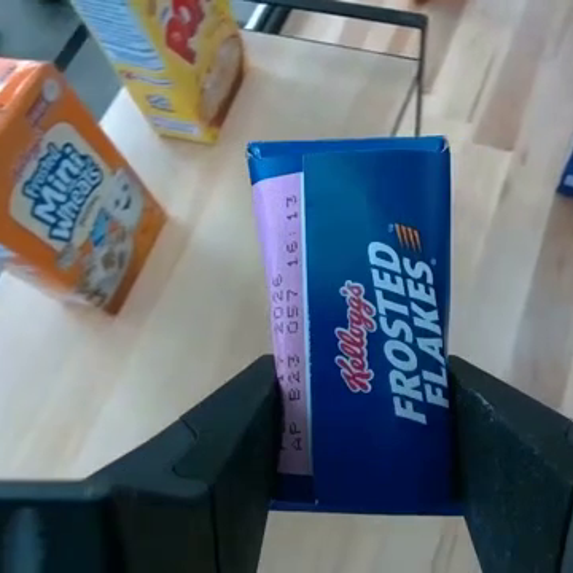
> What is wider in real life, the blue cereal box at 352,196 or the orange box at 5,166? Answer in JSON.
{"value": "orange box"}
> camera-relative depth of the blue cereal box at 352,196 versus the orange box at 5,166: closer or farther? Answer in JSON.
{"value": "closer"}
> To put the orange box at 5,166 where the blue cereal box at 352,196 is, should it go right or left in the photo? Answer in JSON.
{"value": "right"}
